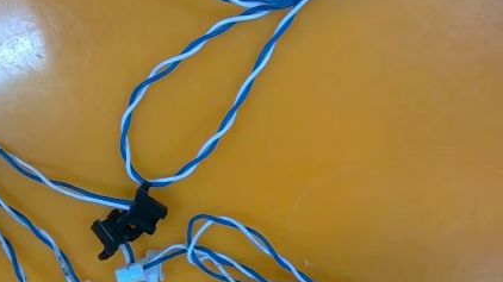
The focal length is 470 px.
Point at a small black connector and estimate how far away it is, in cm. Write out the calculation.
Location: (128, 223)
Edges: (102, 244), (158, 201)
Size in the image = √((158 - 102)² + (244 - 201)²) = 71 px
Actual size ≈ 1.9 cm
Depth = focal length · actual size / size in the image = 470 · 1.9 / 71 = 12.6 cm
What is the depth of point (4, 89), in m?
0.126
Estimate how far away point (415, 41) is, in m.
0.118
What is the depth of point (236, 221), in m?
0.133
